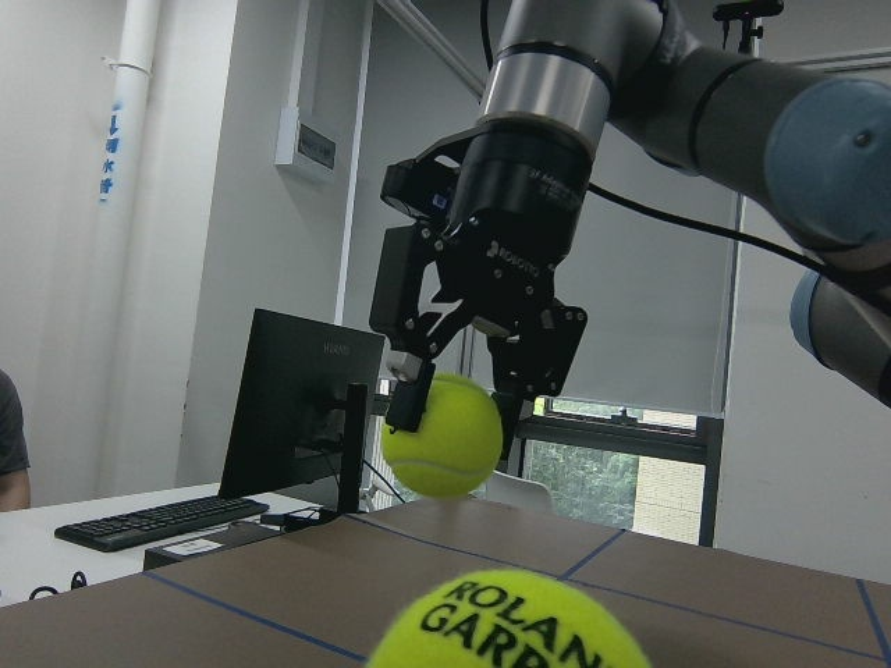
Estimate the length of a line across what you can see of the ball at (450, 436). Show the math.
Physical size ≈ 6.2 cm
Edge pixels: (403, 481), (491, 398)
Size in pixels = √((491 - 403)² + (481 - 398)²) = 121 px
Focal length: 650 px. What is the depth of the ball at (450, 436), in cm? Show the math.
Depth = focal length · physical size / size in pixels = 650 · 6.2 / 121 = 33.3 cm
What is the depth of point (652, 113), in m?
0.398
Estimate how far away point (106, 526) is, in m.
1.220
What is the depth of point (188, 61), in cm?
249.2
